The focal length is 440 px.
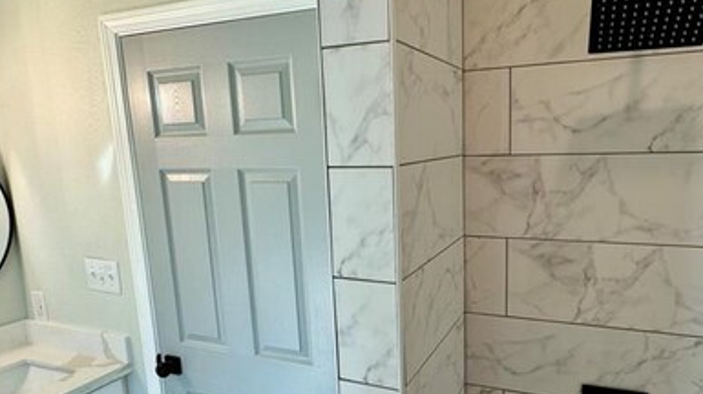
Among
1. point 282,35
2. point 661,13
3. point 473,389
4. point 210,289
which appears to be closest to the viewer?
point 661,13

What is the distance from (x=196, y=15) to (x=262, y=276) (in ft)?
2.49

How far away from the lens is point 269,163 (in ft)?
4.24

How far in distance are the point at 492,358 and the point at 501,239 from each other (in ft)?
0.98

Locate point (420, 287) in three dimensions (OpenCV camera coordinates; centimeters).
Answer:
(13, 17, 80)

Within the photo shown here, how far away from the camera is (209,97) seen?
4.52ft

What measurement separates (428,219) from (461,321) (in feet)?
1.12

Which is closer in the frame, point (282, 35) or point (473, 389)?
point (473, 389)

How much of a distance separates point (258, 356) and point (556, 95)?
112 cm

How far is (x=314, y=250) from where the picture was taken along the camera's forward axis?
49.1 inches

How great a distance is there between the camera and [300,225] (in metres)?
1.27

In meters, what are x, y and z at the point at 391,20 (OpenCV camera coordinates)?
(0.07, -0.27, 0.69)

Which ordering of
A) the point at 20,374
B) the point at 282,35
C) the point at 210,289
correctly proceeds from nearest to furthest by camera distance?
the point at 282,35
the point at 210,289
the point at 20,374

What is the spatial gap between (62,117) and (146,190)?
451 millimetres

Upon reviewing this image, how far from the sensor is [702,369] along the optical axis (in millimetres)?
801

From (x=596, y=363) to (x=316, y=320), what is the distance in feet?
2.43

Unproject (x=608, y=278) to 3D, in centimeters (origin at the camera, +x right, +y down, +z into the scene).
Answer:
(56, 18, 87)

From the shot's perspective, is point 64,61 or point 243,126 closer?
point 243,126

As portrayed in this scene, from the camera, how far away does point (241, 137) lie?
133 centimetres

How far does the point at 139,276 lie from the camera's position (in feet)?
5.26

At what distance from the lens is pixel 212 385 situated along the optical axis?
1.51 metres

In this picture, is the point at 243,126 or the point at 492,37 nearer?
the point at 492,37

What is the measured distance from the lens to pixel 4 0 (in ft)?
5.86
